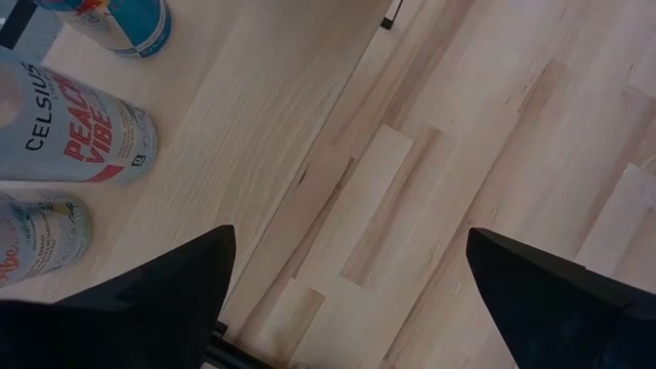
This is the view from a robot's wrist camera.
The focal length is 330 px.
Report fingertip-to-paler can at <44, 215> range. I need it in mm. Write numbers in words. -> One hundred ninety-three millimetres.
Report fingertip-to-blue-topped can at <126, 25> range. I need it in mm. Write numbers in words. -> One hundred ninety-four millimetres.
